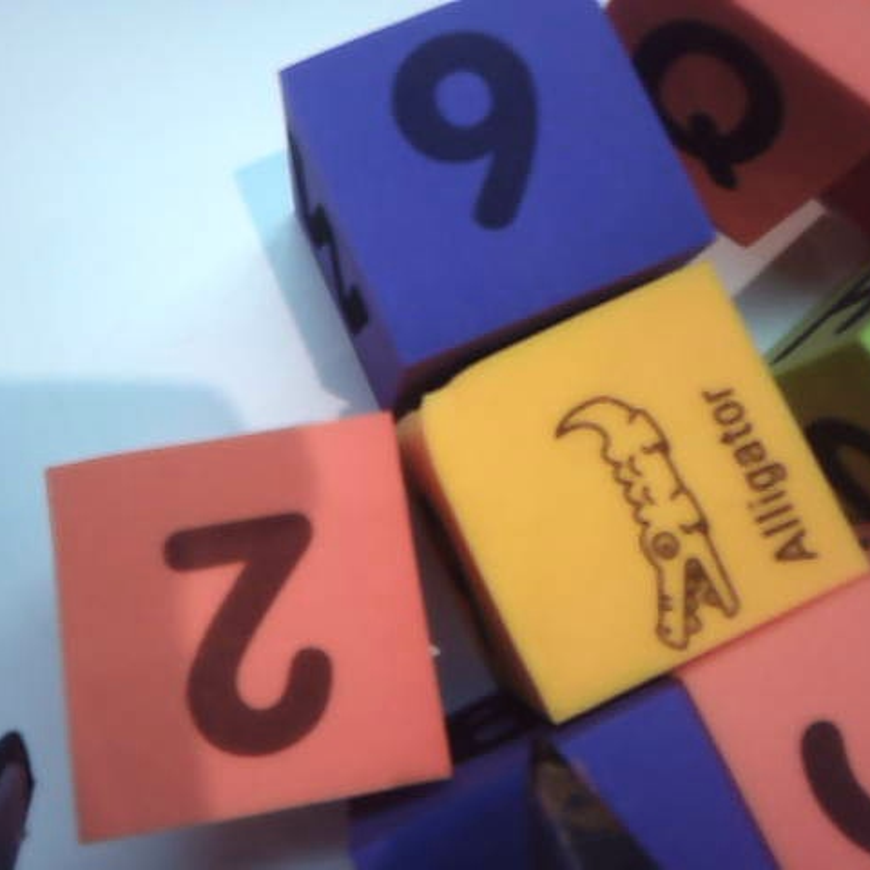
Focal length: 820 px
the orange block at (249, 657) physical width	0.05 metres
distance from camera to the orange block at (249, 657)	0.11 metres
